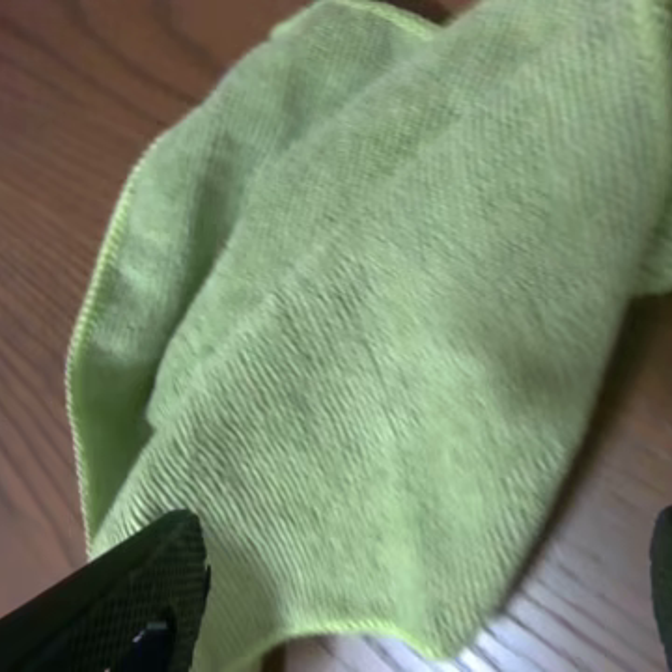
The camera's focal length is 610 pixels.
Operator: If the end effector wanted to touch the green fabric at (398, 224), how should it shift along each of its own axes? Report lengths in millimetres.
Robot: It's 5 millimetres left, 39 millimetres up and 53 millimetres forward.
